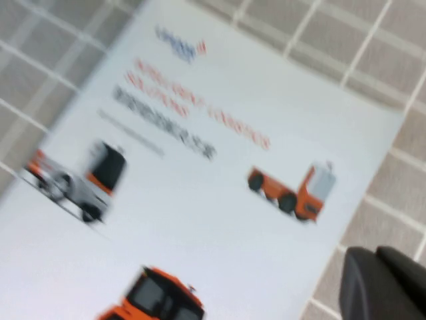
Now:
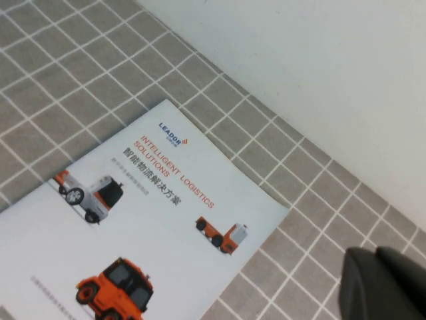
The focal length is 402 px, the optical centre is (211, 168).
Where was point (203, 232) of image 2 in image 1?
[261, 192]
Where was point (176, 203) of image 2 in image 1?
[209, 156]
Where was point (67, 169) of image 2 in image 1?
[40, 147]
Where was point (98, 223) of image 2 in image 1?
[99, 218]
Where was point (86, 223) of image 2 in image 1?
[83, 223]
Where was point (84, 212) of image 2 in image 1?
[77, 207]
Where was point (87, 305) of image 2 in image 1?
out of view
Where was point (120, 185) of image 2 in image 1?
[119, 151]
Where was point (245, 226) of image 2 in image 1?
[329, 165]
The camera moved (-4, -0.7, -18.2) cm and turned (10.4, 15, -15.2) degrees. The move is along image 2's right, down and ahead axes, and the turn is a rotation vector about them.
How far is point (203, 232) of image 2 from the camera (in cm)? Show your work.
Match in image 1: (261, 192)
Lens distortion: small
With the camera's turn undone = (261, 192) rotated by (-10.4, -15, 15.2) degrees = (138, 265)
Disparity in x = 138 - 203 = -65 px
Pixels from centre = 138 - 211 = -73 px
Depth = (focal length × move right - pixels from centre × move ahead) / disparity = (402 × (-4) - (-73) × (-18.2)) / (-65) = (-1608 - 1328.6) / (-65) = -2936.6 / (-65) = 45.2 cm
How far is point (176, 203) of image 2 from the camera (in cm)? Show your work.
Match in image 1: (209, 156)
Lens distortion: small
With the camera's turn undone = (209, 156) rotated by (-10.4, -15, 15.2) degrees = (95, 215)
Disparity in x = 95 - 176 = -81 px
Pixels from centre = 95 - 211 = -116 px
Depth = (focal length × move right - pixels from centre × move ahead) / disparity = (402 × (-4) - (-116) × (-18.2)) / (-81) = (-1608 - 2111.2) / (-81) = -3719.2 / (-81) = 45.9 cm
